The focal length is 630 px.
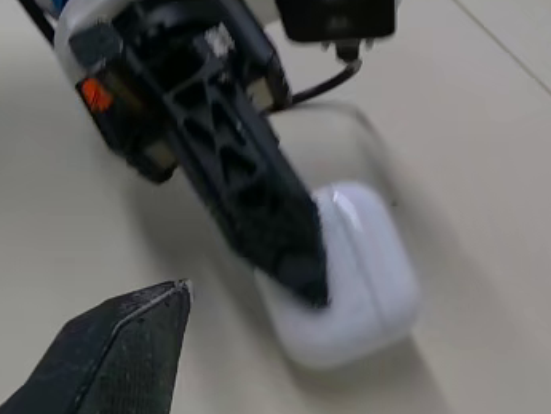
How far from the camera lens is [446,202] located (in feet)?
0.912

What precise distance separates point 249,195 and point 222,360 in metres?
0.060

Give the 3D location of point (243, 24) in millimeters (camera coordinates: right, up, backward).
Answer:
(-9, 53, -186)

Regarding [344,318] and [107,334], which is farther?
[344,318]

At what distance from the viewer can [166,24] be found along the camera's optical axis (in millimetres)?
183

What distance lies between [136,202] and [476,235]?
143 mm

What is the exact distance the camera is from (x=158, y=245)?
244 mm

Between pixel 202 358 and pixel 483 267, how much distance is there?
11.8cm

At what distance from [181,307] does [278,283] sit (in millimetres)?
80

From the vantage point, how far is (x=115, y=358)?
0.248 feet

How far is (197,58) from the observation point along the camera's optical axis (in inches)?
7.23

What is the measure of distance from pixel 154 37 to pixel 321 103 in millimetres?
162

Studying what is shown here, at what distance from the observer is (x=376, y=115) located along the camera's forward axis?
0.329 meters

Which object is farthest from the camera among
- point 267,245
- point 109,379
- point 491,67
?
point 491,67

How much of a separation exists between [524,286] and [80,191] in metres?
0.184

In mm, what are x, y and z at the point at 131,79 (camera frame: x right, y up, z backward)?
(-40, 35, -182)

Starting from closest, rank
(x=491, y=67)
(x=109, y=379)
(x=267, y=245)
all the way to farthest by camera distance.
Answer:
(x=109, y=379) < (x=267, y=245) < (x=491, y=67)

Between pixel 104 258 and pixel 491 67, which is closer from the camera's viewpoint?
pixel 104 258

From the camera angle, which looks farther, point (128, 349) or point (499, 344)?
point (499, 344)

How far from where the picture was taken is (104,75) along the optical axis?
0.182m

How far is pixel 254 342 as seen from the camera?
0.686ft

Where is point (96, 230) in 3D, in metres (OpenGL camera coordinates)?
(-0.068, -0.010, -0.248)

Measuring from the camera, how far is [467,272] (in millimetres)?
242
